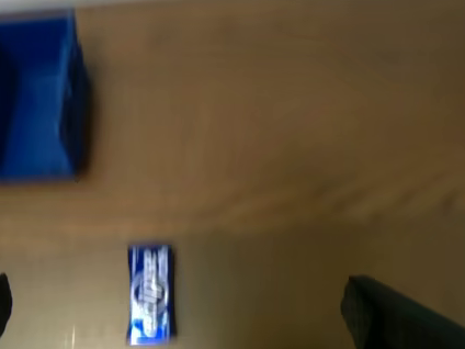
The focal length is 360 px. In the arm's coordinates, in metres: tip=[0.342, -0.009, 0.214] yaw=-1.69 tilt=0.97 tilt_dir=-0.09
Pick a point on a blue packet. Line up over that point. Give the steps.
Blue packet: at (151, 319)
Going straight down, the gripper lands at: (190, 325)
Error right in the image: about -0.029 m
Error up in the image: about 0.002 m
Image right, in the arm's axes = (cos(yaw), sin(yaw)) = (cos(-1.69), sin(-1.69)) = (-0.119, -0.993)
Image up, in the arm's axes = (-sin(yaw), cos(yaw)) = (0.993, -0.119)
Move = error right * image right + error up * image up = -0.029 * (-0.119, -0.993) + 0.002 * (0.993, -0.119) = (0.005, 0.029) m
New position = tip + move = (0.342, -0.009) + (0.005, 0.029) = (0.347, 0.020) m
Length of the move = sqrt(0.005^2 + 0.029^2) = 0.029 m
Already lined up (within 0.02 m)? 0.029 >= 0.02, so no
